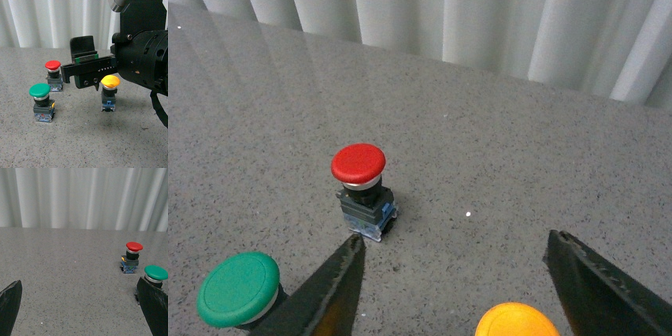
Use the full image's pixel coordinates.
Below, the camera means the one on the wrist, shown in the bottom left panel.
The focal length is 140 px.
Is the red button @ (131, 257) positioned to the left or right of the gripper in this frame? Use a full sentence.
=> To line up with the red button @ (131, 257), the gripper must shift right.
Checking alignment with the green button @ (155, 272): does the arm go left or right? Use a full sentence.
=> In the photo, the green button @ (155, 272) is found to the right of the gripper.
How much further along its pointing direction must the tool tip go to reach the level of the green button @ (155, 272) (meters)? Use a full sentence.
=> Counting only the direction the gripper points, the green button @ (155, 272) is ahead of the jaw tips by 0.118 meters.
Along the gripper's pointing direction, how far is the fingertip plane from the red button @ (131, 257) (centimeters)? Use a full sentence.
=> In the gripper's forward direction, the gap from the tips to the red button @ (131, 257) measures 21.6 centimeters.
